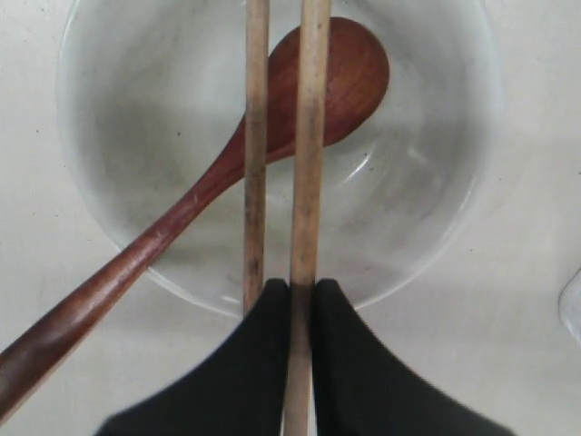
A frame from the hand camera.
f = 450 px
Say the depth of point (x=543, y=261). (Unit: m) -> Around 0.194 m.
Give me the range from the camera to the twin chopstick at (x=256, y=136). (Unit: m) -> Around 0.126 m.
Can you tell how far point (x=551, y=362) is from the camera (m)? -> Around 0.206 m.
